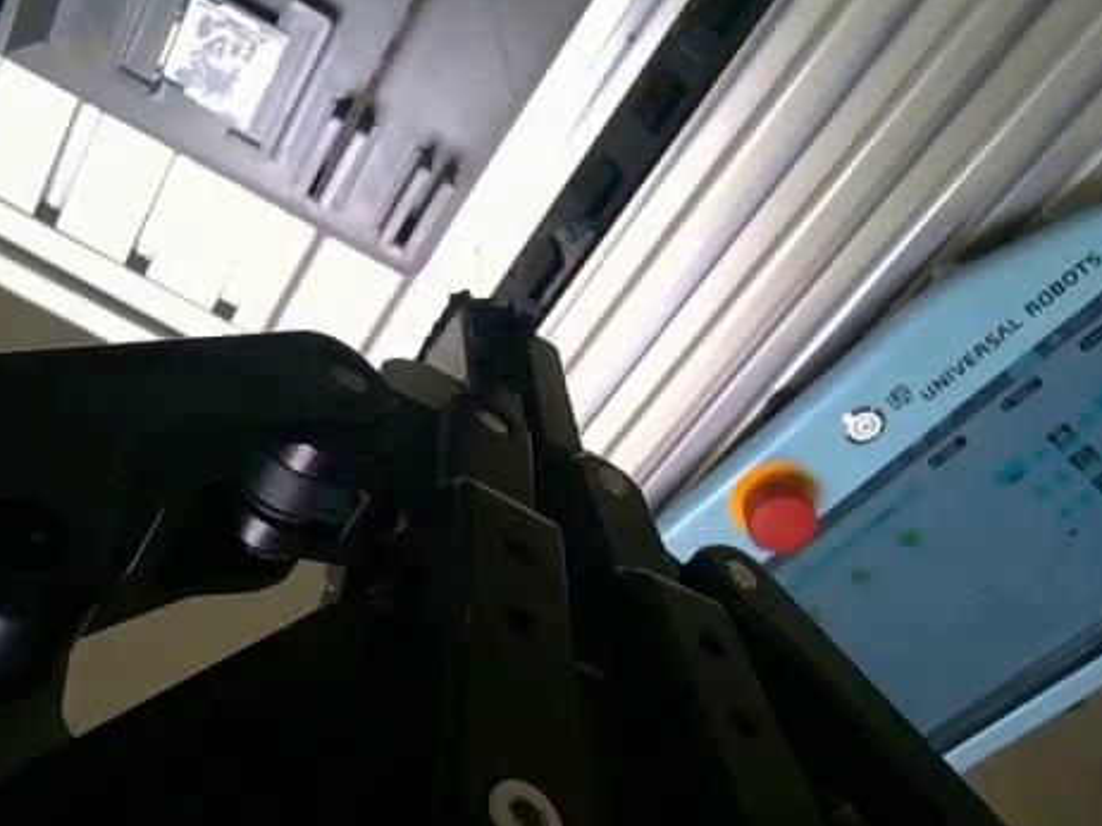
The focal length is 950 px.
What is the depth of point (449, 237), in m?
0.380
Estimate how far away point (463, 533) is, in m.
0.090
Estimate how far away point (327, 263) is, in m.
0.386
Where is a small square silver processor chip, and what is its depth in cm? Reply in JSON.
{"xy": [223, 53], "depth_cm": 33.0}
